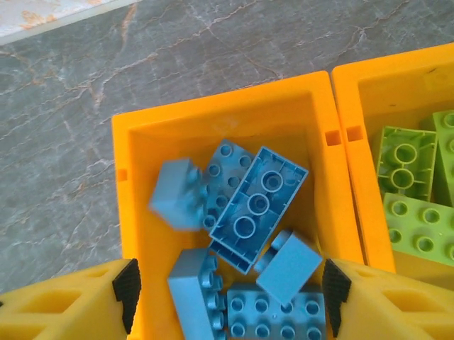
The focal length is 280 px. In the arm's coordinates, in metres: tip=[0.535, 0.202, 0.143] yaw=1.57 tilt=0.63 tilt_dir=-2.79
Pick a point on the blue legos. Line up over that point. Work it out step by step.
Blue legos: pixel (259, 205)
Where the gripper would land: (260, 243)
Error right in the image ≈ -0.001 m
Error up in the image ≈ 0.022 m
Image right, in the arm's axes = (cos(yaw), sin(yaw)) = (cos(1.57), sin(1.57)) = (0.001, 1.000)
Image up, in the arm's axes = (-sin(yaw), cos(yaw)) = (-1.000, 0.001)
Move = error right × image right + error up × image up = -0.001 × (0.001, 1.000) + 0.022 × (-1.000, 0.001) = (-0.022, -0.001) m
Target = tip + move = (0.535, 0.202) + (-0.022, -0.001) = (0.513, 0.201) m
Distance to move = √((-0.022)² + (-0.001)²) = 0.022 m
Lined up already (within 0.02 m)? 0.022 ≥ 0.02, so no
